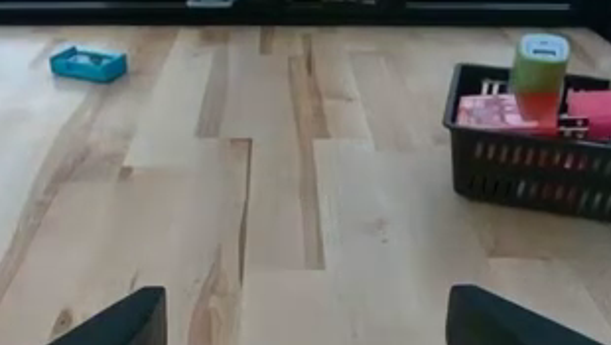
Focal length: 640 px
From where this photo was taken, how far away is the black basket at (596, 174)?
Options: 52.0 centimeters | 37.0 centimeters
-> 37.0 centimeters
How far away does the spot at pixel (64, 190) sit from the point where this was shot?
Options: 40.5 centimeters | 140.1 centimeters | 75.3 centimeters | 21.7 centimeters
-> 40.5 centimeters
Which of the spot at pixel (158, 170) and the spot at pixel (182, 320) is at the front, depth-wise?
Options: the spot at pixel (182, 320) | the spot at pixel (158, 170)
-> the spot at pixel (182, 320)
